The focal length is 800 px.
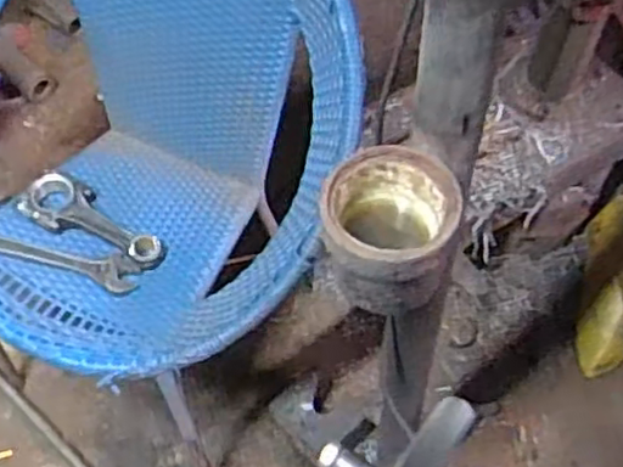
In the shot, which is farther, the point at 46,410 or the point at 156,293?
the point at 46,410

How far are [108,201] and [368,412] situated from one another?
61.4cm

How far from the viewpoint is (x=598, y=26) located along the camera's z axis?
148.2 cm

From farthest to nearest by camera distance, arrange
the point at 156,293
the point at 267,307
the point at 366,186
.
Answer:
the point at 156,293, the point at 267,307, the point at 366,186

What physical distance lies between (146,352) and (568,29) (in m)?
0.97

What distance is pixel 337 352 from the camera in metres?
1.73

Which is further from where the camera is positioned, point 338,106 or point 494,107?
point 494,107

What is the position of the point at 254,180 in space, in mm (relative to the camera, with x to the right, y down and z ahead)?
(-94, -87, 1314)

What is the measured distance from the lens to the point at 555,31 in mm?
1496

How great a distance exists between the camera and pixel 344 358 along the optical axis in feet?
5.66

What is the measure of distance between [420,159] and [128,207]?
775 millimetres

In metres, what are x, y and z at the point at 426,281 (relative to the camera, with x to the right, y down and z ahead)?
(0.095, 0.040, 0.668)

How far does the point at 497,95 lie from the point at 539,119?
3.89 inches

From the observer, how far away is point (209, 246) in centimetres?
127.5

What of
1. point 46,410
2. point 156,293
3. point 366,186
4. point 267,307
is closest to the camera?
point 366,186

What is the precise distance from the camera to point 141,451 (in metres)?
1.53

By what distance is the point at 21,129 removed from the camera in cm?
206.2

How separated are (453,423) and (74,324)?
2.848ft

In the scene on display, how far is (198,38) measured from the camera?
1264mm

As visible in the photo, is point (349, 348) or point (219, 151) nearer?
point (219, 151)

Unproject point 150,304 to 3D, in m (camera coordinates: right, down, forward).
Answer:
(-0.250, 0.110, 1.219)

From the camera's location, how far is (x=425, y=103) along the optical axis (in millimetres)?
640

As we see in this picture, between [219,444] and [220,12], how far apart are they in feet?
2.69
